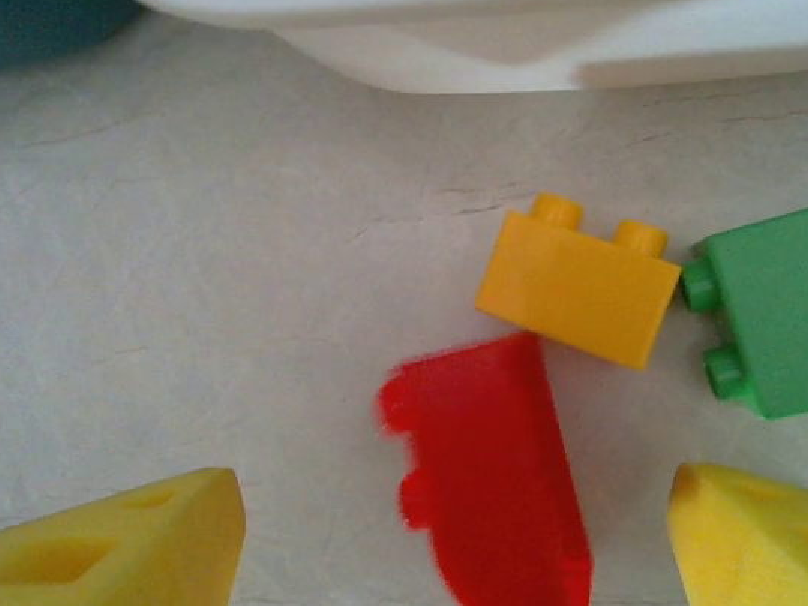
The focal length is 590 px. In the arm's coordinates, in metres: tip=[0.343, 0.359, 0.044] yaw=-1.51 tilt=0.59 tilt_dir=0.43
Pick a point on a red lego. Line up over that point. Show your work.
Red lego: pixel (489, 483)
Where the gripper would land: (460, 488)
Offset right in the picture ≈ 0.005 m
Offset up in the picture ≈ 0.001 m
Picture right, in the arm's axes = (cos(yaw), sin(yaw)) = (cos(-1.51), sin(-1.51)) = (0.061, -0.998)
Picture up, in the arm's axes = (-sin(yaw), cos(yaw)) = (0.998, 0.061)
Move = offset right · picture right + offset up · picture up = 0.005 · (0.061, -0.998) + 0.001 · (0.998, 0.061) = (0.001, -0.005) m
Target = tip + move = (0.343, 0.359) + (0.001, -0.005) = (0.344, 0.354) m
Distance to move = √(0.001² + (-0.005)²) = 0.005 m
Lined up already (within 0.02 m)? 0.005 < 0.02, so yes
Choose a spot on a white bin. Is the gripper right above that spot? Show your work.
White bin: pixel (571, 3)
Where the gripper would land: (460, 488)
Offset right in the picture ≈ 0.022 m
Offset up in the picture ≈ 0.059 m
Picture right, in the arm's axes = (cos(yaw), sin(yaw)) = (cos(-1.51), sin(-1.51)) = (0.061, -0.998)
Picture up, in the arm's axes = (-sin(yaw), cos(yaw)) = (0.998, 0.061)
Move = offset right · picture right + offset up · picture up = 0.022 · (0.061, -0.998) + 0.059 · (0.998, 0.061) = (0.060, -0.018) m
Target = tip + move = (0.343, 0.359) + (0.060, -0.018) = (0.403, 0.341) m
Distance to move = √(0.060² + (-0.018)²) = 0.063 m
Lined up (within 0.02 m)? 0.063 ≥ 0.02, so no
